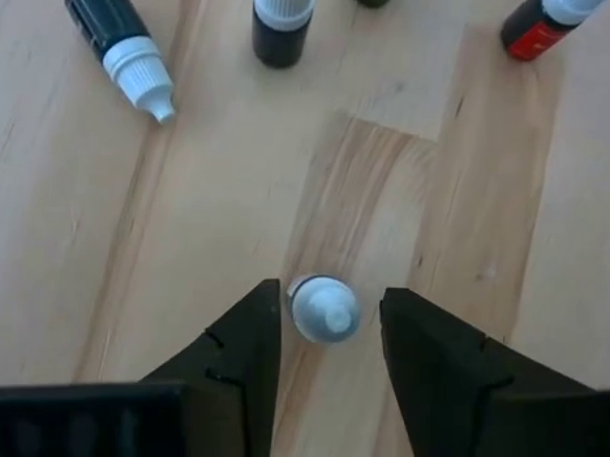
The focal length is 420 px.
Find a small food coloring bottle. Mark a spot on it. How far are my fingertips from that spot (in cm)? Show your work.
Where the fingertips would meet: at (337, 300), depth ≈ 11.0 cm
Small food coloring bottle: at (322, 311), depth ≈ 10.4 cm
Ahead = object depth - fingertip depth = 10.4 - 11.0 = -0.6 cm
Right of the fingertips ≈ -0.4 cm
Down from the fingertips ≈ 0.2 cm
Total distance = √(ahead² + right² + down²) = √((-0.6)² + (-0.4)² + 0.2²) = 0.7 cm
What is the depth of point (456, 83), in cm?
15.8
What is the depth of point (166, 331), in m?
0.14
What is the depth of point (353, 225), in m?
0.15
